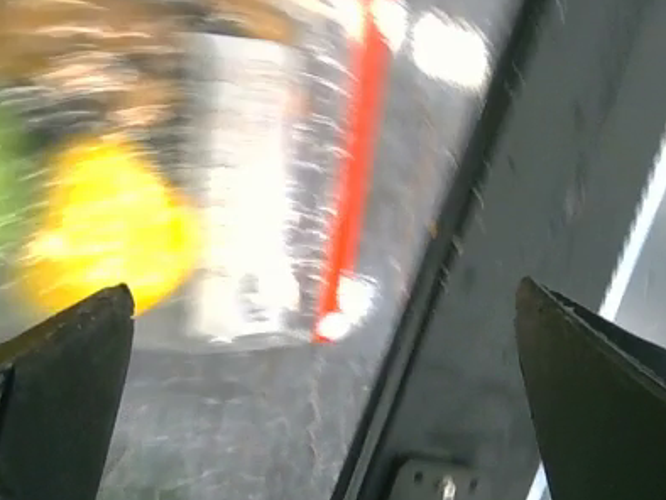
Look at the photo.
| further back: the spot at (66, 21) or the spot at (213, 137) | The spot at (213, 137). |
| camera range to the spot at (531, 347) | 138 millimeters. |
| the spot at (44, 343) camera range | 107 millimeters. |
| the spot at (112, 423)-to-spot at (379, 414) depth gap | 262 millimeters. |
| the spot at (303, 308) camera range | 368 millimeters. |
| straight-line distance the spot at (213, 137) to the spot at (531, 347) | 179 millimeters. |
